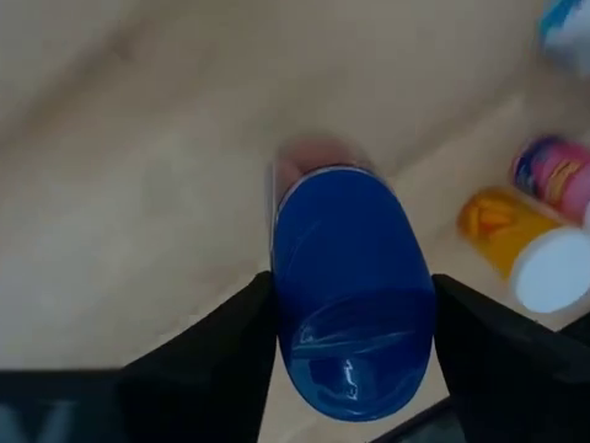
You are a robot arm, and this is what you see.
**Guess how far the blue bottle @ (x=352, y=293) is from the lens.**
0.09 m

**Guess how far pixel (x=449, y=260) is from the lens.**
0.25 m

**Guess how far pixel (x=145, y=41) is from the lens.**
0.18 m

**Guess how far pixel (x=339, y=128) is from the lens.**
0.21 m

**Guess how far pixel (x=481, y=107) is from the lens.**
0.21 m

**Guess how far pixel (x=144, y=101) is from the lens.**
0.19 m

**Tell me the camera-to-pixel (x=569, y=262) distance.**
0.18 m

